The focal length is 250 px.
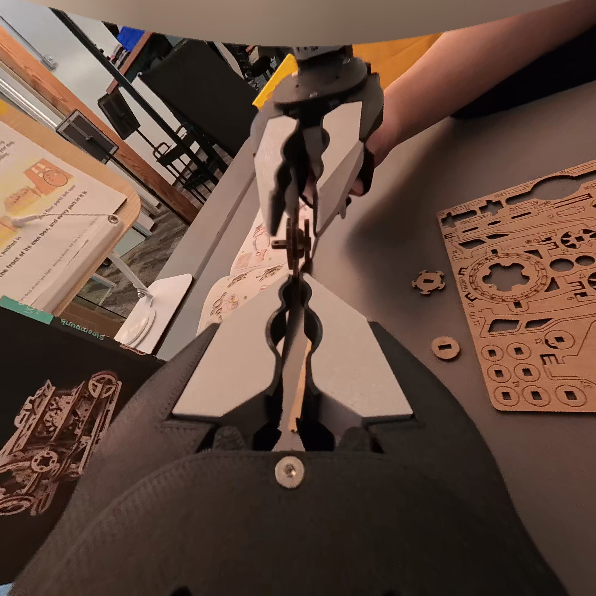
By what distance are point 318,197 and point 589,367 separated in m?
0.16

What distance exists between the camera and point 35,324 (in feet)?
0.73

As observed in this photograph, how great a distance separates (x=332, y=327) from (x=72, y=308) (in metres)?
2.78

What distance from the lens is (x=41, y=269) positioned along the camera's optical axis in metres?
0.28

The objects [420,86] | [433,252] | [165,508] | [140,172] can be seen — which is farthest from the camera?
[140,172]

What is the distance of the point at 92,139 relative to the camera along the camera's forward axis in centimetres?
193.1

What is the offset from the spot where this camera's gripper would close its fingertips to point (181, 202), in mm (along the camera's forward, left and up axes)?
(2691, 1322, 1071)

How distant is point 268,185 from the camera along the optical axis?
0.507 feet

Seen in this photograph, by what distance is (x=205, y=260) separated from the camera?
1.490 ft

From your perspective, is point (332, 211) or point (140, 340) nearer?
point (332, 211)

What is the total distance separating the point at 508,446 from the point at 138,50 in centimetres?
264.1

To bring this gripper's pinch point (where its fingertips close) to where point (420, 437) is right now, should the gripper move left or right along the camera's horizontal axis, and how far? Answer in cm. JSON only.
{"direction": "right", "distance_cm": 3.0}

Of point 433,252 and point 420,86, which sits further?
point 420,86

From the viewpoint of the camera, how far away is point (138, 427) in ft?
0.20

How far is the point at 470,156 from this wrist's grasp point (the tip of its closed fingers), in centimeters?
22.6

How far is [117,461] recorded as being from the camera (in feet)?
0.18

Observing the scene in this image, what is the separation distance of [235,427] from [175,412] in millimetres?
17

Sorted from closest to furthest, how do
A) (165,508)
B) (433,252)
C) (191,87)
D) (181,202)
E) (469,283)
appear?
(165,508), (469,283), (433,252), (191,87), (181,202)

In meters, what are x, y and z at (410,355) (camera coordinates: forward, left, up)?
(0.082, -0.037, -0.019)

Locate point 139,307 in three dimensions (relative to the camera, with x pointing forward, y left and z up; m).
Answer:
(0.480, 0.303, -0.018)

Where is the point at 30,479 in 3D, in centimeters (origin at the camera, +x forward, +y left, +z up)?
(21.3, 22.8, -15.5)

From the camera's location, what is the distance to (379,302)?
210 mm

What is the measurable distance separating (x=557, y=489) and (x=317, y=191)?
0.18m

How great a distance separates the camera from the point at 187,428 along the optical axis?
0.204ft

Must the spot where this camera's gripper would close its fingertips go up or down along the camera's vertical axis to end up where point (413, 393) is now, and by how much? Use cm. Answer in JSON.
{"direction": "down", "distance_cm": 4.1}

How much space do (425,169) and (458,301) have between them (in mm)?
169
